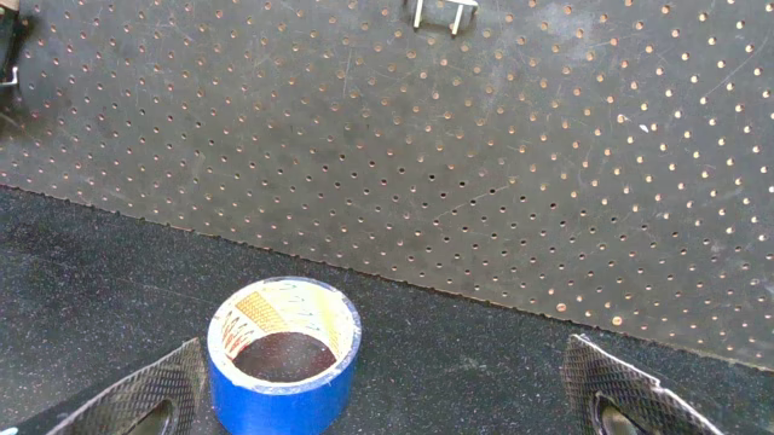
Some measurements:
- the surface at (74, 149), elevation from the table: 5.4 cm
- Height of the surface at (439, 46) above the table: 20.2 cm
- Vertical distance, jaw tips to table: 15.6 cm
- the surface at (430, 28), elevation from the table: 21.3 cm
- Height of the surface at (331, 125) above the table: 12.7 cm
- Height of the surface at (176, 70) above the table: 14.2 cm
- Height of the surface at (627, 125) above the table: 17.7 cm
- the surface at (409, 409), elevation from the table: 0.0 cm
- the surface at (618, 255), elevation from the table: 7.4 cm
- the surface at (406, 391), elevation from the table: 0.0 cm
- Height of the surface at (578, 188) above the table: 12.2 cm
